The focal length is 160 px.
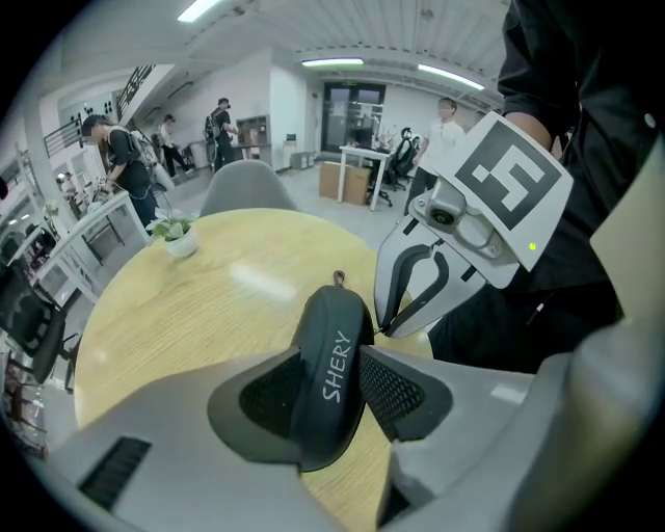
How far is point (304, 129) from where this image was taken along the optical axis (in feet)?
11.677

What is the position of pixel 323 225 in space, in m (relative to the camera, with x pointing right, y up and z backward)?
(-0.019, 0.092, -0.333)

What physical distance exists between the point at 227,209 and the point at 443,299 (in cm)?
76.2

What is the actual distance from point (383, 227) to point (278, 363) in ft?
6.793

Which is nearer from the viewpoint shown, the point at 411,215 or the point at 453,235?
the point at 453,235

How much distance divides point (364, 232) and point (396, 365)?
1.837 meters

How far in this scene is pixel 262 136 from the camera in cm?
276.3

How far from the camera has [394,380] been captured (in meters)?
0.068

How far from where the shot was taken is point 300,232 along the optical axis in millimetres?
311

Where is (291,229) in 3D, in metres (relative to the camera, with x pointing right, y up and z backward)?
(-0.085, 0.082, -0.316)

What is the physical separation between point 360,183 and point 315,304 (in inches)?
94.79

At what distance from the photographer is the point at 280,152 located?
10.530 ft

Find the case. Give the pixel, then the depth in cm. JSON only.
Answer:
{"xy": [335, 312], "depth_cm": 13.0}

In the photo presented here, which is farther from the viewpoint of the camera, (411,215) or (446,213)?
(411,215)

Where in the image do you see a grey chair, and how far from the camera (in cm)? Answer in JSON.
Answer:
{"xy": [245, 187], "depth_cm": 57.6}

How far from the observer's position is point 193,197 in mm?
2328

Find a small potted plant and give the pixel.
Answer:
[180, 236]

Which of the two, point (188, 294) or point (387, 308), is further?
point (188, 294)

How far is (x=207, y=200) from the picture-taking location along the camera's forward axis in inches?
21.20

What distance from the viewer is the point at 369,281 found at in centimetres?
23.5
